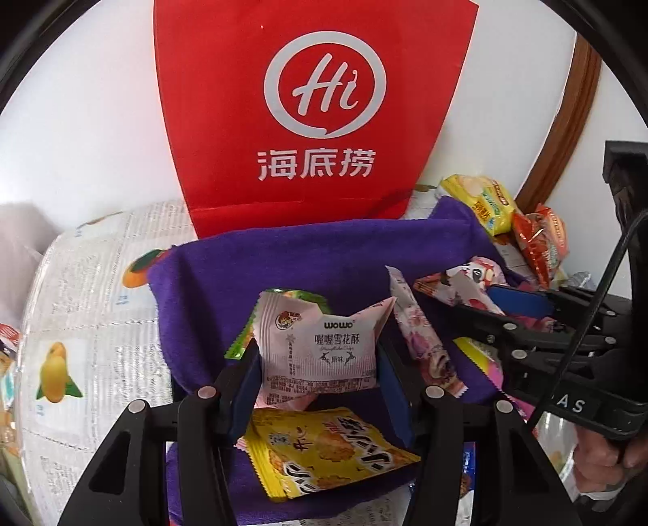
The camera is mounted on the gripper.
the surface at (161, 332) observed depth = 145 mm.
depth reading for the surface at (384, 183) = 215 mm.
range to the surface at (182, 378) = 130 mm.
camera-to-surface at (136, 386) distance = 146 mm.
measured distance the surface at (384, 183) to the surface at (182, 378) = 227 mm.
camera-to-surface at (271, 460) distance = 101 mm.
